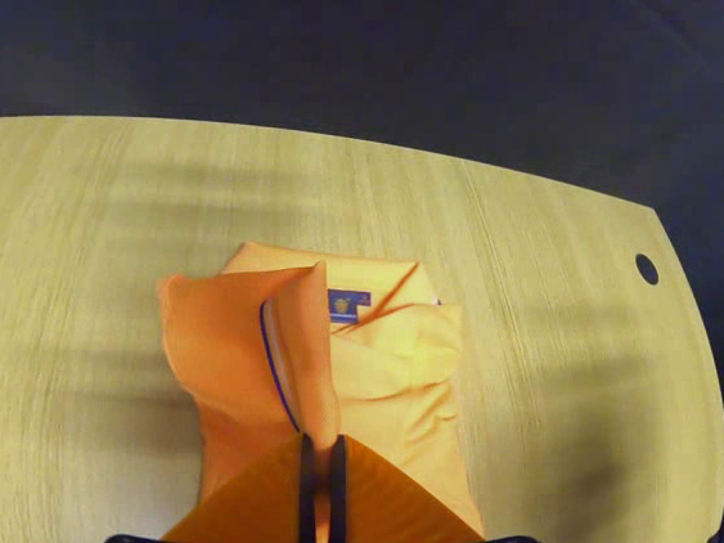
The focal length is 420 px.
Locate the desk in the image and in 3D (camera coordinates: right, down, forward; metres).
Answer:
(13, 348), at (-0.251, 0.066, 0.215)

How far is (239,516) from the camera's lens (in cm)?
8.7

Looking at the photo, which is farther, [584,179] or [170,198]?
[584,179]

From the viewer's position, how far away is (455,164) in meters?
0.455

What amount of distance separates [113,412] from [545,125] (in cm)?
49.5

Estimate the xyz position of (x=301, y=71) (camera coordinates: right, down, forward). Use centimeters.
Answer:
(-4.8, -19.2, 30.8)

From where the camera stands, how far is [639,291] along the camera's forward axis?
44.7 cm

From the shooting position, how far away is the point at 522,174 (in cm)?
48.9

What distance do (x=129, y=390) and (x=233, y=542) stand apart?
0.673ft

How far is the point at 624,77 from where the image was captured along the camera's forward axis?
30.4cm

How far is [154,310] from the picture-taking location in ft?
0.889

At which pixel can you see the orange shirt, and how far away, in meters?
(399, 373), 0.285 meters

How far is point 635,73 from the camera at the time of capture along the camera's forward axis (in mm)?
297

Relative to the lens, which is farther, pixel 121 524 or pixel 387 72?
pixel 387 72

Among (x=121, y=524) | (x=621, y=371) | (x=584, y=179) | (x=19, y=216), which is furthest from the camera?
(x=584, y=179)

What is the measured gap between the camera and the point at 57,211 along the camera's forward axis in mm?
281

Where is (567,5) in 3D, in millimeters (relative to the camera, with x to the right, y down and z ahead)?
(172, -237, 231)

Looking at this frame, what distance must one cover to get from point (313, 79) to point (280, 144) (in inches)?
3.64

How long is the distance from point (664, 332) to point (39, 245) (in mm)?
689
